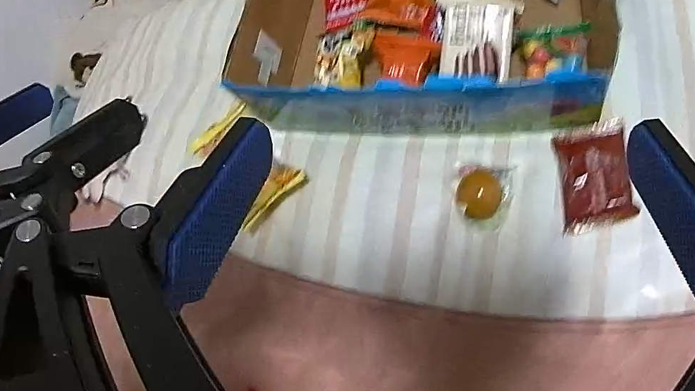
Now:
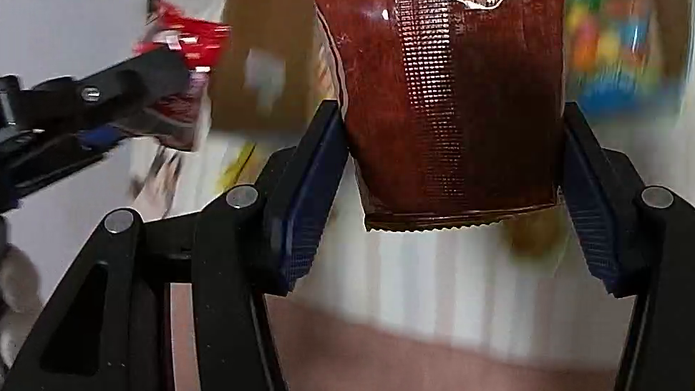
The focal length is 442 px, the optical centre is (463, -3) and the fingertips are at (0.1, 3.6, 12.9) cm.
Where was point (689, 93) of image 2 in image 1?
[607, 106]
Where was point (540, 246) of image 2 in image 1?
[486, 212]
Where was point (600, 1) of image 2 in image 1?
[551, 38]
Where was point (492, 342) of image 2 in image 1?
[438, 299]
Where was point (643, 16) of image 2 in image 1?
[580, 52]
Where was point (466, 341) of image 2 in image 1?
[414, 298]
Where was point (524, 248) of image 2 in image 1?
[473, 213]
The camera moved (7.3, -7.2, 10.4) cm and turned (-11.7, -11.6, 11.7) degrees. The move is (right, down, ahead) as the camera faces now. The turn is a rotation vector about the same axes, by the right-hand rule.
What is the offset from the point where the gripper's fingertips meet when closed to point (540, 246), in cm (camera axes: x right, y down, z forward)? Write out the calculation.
In image 1: (486, 212)
Lens distortion: too large to triangulate
Depth by eye ≈ 26.6 cm
Right of the camera ≈ 5.3 cm
Down from the camera ≈ 17.2 cm
Offset = (right, down, depth) - fingertips = (5.3, 17.2, 26.6) - (0.1, 3.6, 12.9) = (5.2, 13.6, 13.7) cm
Between the fingers? no
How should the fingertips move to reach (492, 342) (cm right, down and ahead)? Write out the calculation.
In image 1: (438, 299)
Lens distortion: too large to triangulate
Depth by eye ≈ 25.5 cm
Right of the camera ≈ 2.2 cm
Down from the camera ≈ 25.9 cm
Offset = (right, down, depth) - fingertips = (2.2, 25.9, 25.5) - (0.1, 3.6, 12.9) = (2.1, 22.3, 12.6) cm
Between the fingers? no
